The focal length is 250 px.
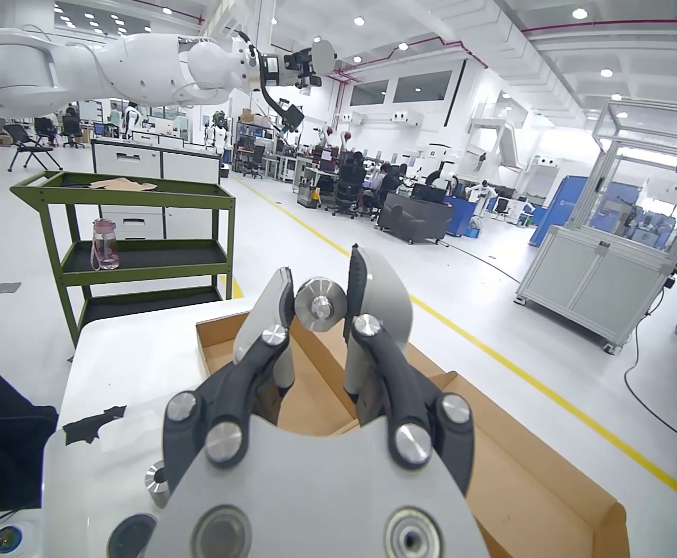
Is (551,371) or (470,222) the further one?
(470,222)

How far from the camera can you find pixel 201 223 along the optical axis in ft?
6.301

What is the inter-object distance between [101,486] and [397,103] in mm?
7054

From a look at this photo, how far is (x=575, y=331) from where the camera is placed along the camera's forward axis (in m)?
2.027

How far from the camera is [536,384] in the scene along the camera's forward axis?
1.384 metres

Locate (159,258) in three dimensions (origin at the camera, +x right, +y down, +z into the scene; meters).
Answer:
(-0.822, -0.054, 1.204)

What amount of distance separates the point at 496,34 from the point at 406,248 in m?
3.138

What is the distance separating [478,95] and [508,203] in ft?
7.772

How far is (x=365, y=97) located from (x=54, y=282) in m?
6.836

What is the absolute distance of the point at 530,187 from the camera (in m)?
5.248

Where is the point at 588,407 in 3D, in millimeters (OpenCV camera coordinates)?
(1451, 776, 1271)

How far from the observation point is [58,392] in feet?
3.109

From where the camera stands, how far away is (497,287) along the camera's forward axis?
2604mm

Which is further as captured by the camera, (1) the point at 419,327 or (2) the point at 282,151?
(2) the point at 282,151

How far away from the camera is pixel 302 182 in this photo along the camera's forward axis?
466.9cm

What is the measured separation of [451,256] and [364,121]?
4.566m

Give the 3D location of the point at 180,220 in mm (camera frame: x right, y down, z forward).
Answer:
(-1099, -361, 1836)

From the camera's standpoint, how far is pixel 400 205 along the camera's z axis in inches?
135.83

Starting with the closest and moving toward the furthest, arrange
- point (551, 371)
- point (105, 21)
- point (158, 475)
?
point (158, 475) → point (551, 371) → point (105, 21)

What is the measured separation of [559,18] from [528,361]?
14.920 feet

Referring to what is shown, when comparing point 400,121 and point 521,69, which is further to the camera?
point 400,121

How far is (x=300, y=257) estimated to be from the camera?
97.36 inches

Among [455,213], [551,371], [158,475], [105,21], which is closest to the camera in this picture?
[158,475]
